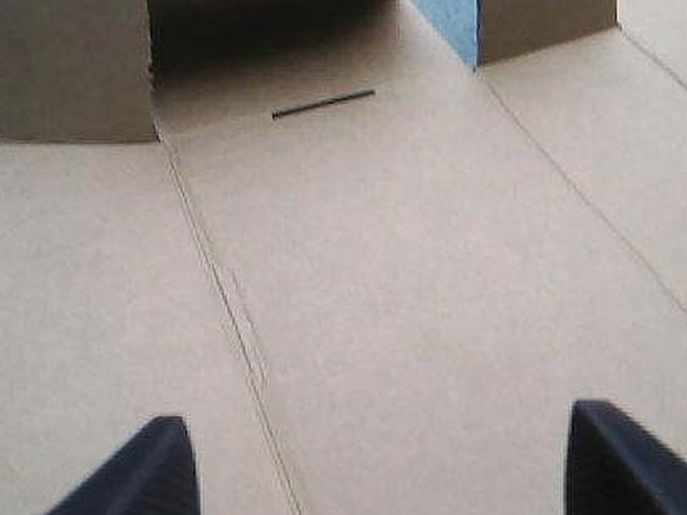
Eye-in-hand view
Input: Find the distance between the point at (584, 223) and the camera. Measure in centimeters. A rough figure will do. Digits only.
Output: 38
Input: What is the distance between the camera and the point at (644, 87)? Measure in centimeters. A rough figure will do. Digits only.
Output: 46
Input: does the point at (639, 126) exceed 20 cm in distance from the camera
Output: yep
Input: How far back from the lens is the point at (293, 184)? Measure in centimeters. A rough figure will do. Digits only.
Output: 41
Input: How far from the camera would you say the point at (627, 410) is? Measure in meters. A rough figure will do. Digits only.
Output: 0.31
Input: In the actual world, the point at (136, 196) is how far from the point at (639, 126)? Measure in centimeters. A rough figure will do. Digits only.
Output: 26
